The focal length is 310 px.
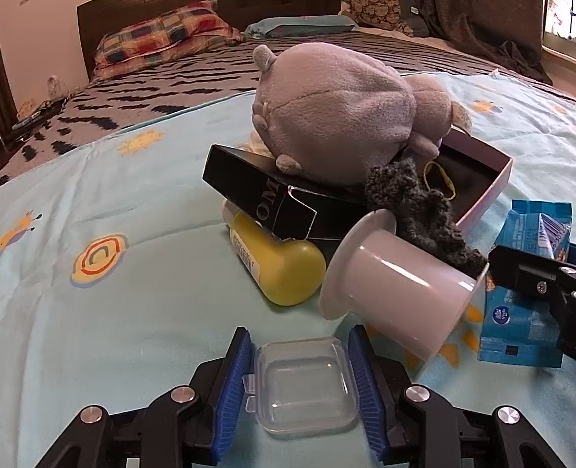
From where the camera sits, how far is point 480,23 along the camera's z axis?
890mm

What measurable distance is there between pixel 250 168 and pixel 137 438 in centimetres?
11.2

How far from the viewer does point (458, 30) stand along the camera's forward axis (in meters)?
0.974

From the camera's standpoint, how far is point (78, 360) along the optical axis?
0.117 m

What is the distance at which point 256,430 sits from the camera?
0.093 meters

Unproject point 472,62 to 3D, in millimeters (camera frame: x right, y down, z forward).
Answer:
(568, -557, 753)

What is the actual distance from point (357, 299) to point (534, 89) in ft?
2.600

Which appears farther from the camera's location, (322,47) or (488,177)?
(488,177)

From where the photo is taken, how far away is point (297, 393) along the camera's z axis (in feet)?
0.332

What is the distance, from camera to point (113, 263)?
170mm

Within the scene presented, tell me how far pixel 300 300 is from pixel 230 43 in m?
1.354

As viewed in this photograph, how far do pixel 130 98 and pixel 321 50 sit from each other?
2.344 feet

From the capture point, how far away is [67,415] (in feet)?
0.310

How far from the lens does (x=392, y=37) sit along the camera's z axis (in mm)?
1224

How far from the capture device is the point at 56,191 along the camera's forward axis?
0.276 meters

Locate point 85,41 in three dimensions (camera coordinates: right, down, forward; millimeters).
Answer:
(-1067, -1031, 1151)

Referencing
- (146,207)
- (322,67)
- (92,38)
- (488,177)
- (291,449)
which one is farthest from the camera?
(92,38)

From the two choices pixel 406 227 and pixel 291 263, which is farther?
pixel 291 263

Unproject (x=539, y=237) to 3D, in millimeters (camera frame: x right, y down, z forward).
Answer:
(123, -1, 118)

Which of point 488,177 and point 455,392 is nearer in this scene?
point 455,392

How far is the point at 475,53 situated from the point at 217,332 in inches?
54.06

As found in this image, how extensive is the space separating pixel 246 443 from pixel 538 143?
360 millimetres

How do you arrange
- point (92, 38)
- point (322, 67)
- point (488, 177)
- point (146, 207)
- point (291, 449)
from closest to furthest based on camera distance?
point (291, 449), point (322, 67), point (488, 177), point (146, 207), point (92, 38)
